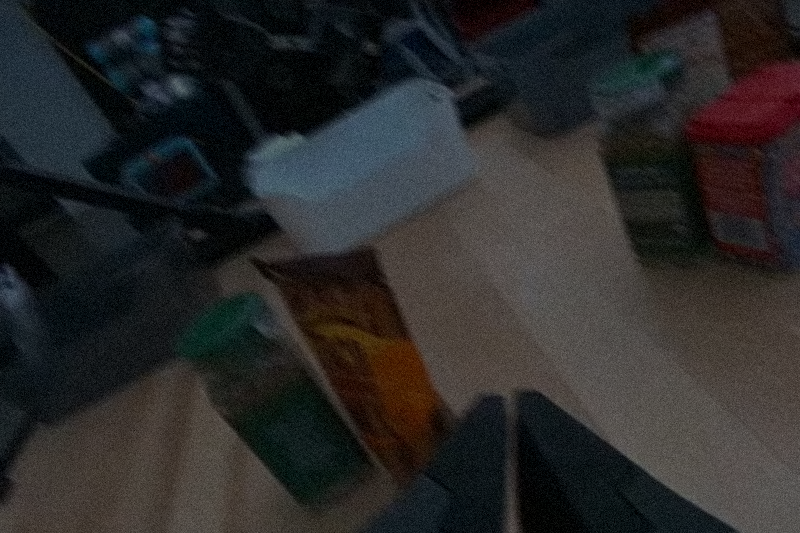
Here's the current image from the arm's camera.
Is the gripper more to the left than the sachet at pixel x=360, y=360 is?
no

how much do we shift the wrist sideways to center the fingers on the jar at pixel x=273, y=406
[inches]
3.5 in to the left

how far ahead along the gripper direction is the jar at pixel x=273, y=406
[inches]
5.7 in

